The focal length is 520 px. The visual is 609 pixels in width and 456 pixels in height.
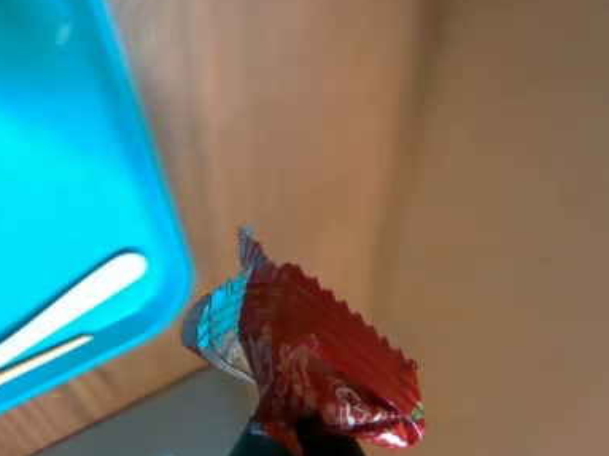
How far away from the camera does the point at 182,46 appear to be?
0.272m

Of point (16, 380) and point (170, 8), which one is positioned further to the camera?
point (16, 380)

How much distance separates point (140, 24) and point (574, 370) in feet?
1.082

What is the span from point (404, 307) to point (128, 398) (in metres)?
0.247

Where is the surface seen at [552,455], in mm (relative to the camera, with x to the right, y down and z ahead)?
(180, 165, 374)

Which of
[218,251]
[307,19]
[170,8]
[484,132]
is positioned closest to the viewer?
[170,8]

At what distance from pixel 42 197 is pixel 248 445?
9.65 inches

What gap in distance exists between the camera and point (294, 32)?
11.98 inches

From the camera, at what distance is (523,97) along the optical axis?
30.2 cm

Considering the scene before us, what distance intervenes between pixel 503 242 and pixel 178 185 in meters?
0.217

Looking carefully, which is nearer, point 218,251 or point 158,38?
point 158,38

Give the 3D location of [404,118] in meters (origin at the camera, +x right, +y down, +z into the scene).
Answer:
(0.076, -0.083, 0.391)

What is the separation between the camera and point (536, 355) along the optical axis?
356 millimetres

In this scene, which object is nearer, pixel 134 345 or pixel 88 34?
pixel 88 34

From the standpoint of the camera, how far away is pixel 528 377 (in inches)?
14.51

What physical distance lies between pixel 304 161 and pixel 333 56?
74 mm

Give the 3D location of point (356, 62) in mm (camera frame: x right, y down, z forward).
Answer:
(35, -109, 342)

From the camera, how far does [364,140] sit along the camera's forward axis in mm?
386

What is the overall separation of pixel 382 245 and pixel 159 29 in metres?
0.276

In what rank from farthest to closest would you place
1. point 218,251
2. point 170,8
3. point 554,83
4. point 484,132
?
point 218,251 > point 484,132 > point 554,83 > point 170,8

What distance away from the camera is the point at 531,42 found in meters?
0.286

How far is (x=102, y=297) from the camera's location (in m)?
0.319

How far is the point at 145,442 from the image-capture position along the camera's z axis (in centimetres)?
38.0
